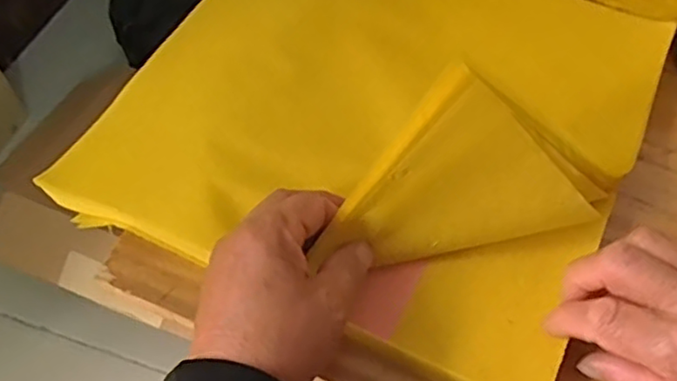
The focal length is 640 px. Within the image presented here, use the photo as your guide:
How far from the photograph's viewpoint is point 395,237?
334mm

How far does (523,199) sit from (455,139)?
5.3cm

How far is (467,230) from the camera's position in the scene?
1.100 ft

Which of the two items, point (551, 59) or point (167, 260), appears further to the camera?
point (551, 59)

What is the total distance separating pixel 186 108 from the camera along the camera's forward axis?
1.287ft

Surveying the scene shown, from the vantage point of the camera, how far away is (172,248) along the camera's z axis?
370mm

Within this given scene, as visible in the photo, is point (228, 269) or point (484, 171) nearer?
point (228, 269)

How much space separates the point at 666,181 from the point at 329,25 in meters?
0.243

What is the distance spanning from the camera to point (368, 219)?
0.325m

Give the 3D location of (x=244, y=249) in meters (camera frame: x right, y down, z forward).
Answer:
(-0.042, 0.027, 0.289)

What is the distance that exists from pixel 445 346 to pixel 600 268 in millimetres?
86

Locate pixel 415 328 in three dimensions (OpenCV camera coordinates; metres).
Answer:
(0.040, 0.071, 0.329)

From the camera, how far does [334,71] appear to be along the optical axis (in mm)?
423

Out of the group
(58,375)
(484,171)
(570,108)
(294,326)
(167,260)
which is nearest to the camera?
(294,326)

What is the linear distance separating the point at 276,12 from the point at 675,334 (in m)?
0.315

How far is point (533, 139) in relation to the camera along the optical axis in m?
0.312

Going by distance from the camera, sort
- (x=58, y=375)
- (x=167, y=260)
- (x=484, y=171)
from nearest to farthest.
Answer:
(x=484, y=171) < (x=167, y=260) < (x=58, y=375)

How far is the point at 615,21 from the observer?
1.485 feet

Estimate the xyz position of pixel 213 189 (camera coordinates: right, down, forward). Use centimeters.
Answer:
(-7.1, 0.0, 37.0)

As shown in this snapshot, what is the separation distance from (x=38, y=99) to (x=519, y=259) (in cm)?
86.9

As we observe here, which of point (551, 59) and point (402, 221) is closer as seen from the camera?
point (402, 221)

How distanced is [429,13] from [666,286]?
0.816 feet

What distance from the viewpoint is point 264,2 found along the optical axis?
447 mm
